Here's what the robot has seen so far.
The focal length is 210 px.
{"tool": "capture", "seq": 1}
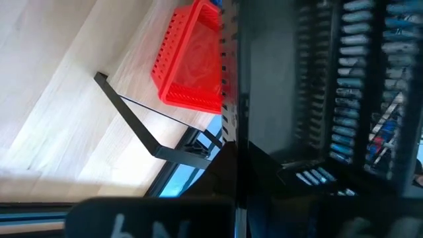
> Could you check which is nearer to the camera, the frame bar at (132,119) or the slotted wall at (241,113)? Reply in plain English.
The nearer one is the slotted wall.
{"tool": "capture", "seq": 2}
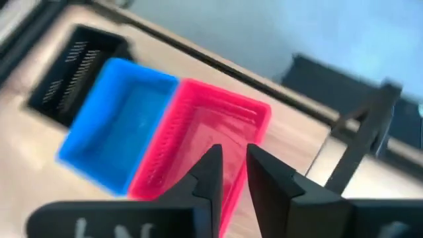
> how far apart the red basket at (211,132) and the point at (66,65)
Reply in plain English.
About 10.0 in, straight-line.
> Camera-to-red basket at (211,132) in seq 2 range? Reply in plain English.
Somewhere near 11.1 in.
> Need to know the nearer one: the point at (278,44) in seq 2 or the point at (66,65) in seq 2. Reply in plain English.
The point at (66,65) in seq 2 is closer to the camera.
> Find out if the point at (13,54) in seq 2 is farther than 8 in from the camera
Yes.
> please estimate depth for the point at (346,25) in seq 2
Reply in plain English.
Its depth is about 39.2 in.
